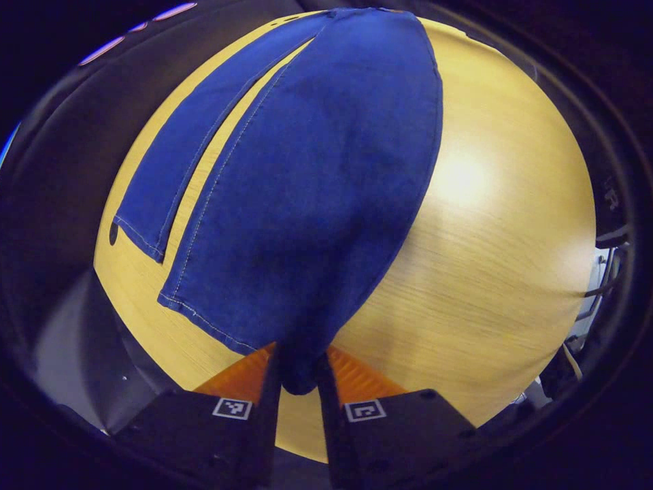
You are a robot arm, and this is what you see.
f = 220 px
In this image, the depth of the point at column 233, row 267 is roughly 0.19 meters.
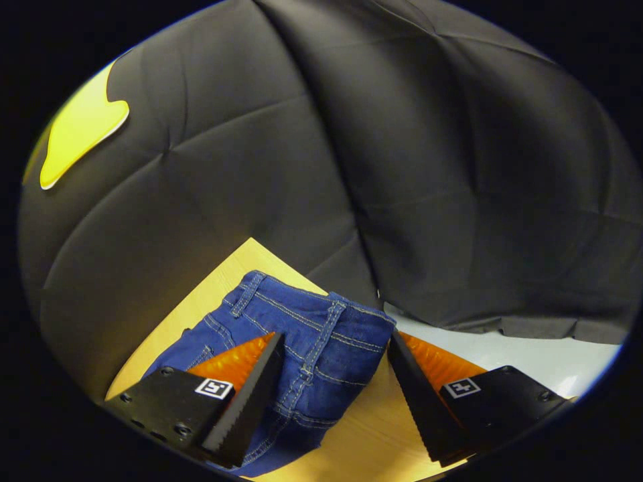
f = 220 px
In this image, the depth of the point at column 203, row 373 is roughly 0.07 meters.
